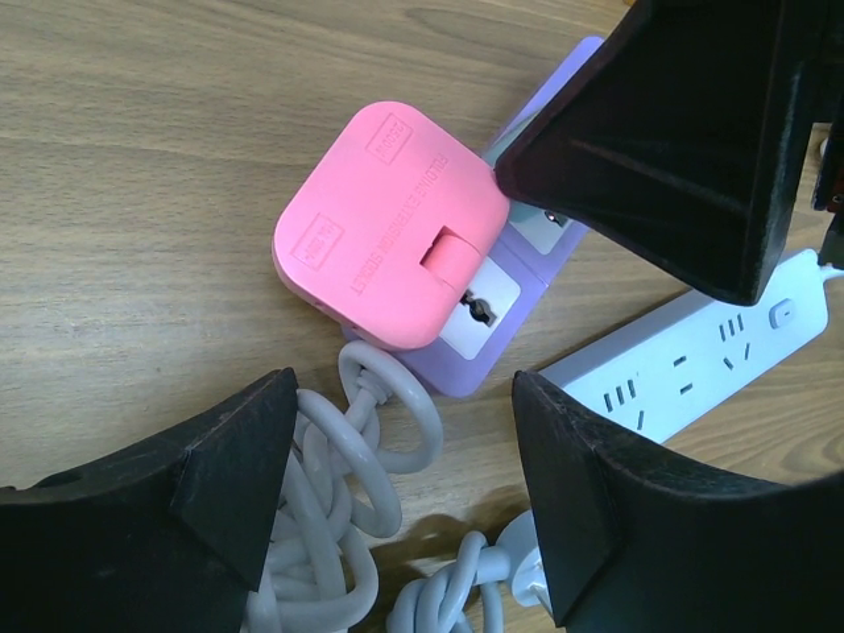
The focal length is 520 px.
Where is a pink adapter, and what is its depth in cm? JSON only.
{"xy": [385, 236], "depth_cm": 14.6}
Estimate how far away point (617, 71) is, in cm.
10.6
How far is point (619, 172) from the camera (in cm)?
12.2
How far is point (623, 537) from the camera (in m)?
0.068
